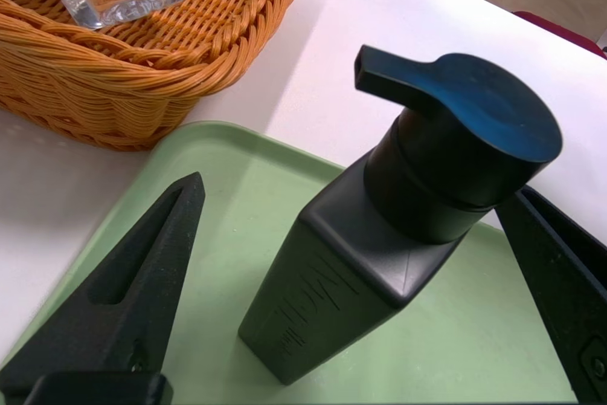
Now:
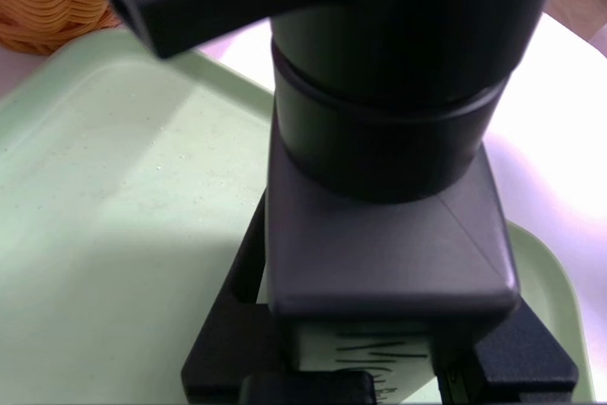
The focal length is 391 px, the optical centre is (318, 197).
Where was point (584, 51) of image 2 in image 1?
[590, 61]
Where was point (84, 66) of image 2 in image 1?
[170, 155]
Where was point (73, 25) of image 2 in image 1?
[161, 128]
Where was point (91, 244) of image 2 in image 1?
[196, 297]
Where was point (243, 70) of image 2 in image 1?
[286, 136]
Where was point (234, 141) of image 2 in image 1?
[288, 200]
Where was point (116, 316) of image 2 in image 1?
[222, 350]
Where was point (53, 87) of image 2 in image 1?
[151, 177]
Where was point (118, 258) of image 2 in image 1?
[217, 306]
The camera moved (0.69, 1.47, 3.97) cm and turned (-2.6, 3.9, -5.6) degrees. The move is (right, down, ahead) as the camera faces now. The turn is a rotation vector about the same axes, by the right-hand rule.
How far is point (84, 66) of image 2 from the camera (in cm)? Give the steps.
In image 1: (170, 155)
Lens distortion: small
Without the rotation = (170, 155) rotated by (2.6, -3.9, 5.6) degrees = (144, 119)
Disparity in x = 144 - 84 = 60 px
Pixels from centre = 144 - 318 = -174 px
Depth = (focal length * move right - pixels from centre * move ahead) / disparity = (391 * 0.69 - (-174) * 3.97) / 60 = (269.79 - (-690.78)) / 60 = 960.57 / 60 = 16.0 cm
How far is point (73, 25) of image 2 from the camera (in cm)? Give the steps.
In image 1: (161, 128)
Lens distortion: small
Without the rotation = (161, 128) rotated by (2.6, -3.9, 5.6) degrees = (136, 90)
Disparity in y = 90 - 25 = 65 px
Pixels from centre = 90 - 197 = -107 px
Depth = (focal length * move down - pixels from centre * move ahead) / disparity = (391 * 1.47 - (-107) * 3.97) / 65 = (574.77 - (-424.79)) / 65 = 999.56 / 65 = 15.4 cm
